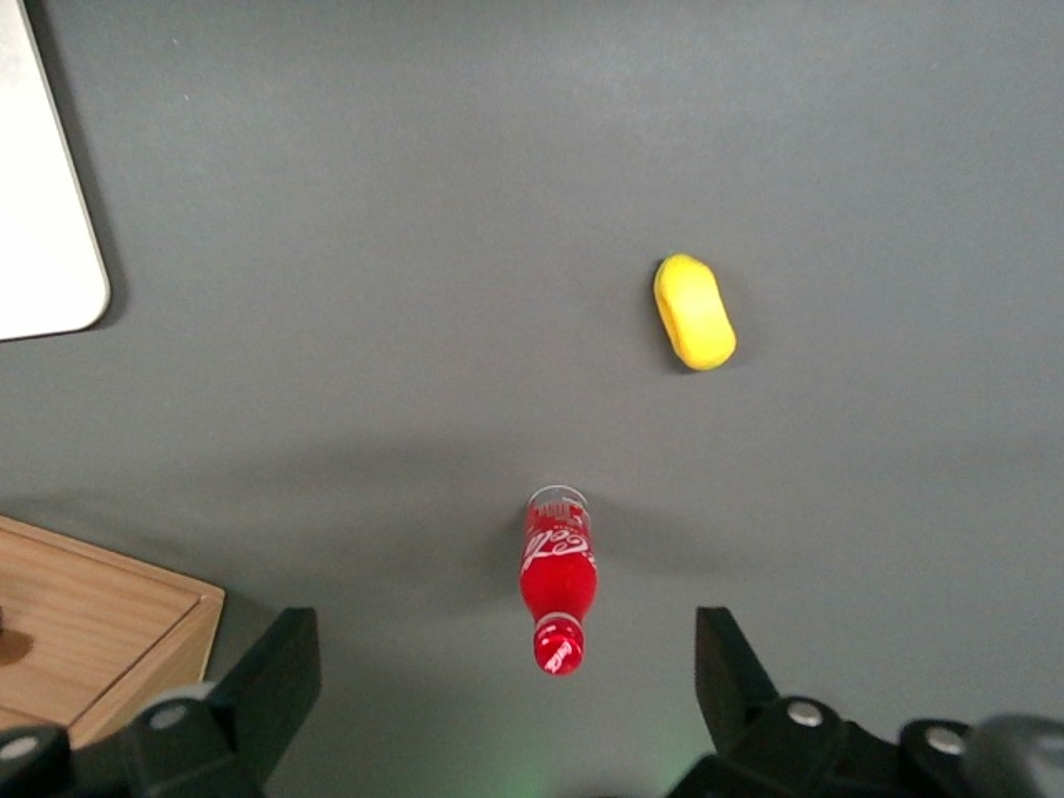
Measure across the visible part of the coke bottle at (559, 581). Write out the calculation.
Actual size ≈ 5.2 cm
Opposite edges: (519, 581), (597, 581)
Apparent size = 597 - 519 = 78 px
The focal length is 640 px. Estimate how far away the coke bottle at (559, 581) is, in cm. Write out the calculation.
Depth = focal length × actual size / apparent size = 640 × 5.2 / 78 = 42.7 cm
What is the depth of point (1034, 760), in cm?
10.8
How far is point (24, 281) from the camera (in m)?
0.484
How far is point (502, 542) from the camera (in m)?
0.541
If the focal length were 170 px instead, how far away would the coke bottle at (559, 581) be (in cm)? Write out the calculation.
Depth = focal length × actual size / apparent size = 170 × 5.2 / 78 = 11.3 cm
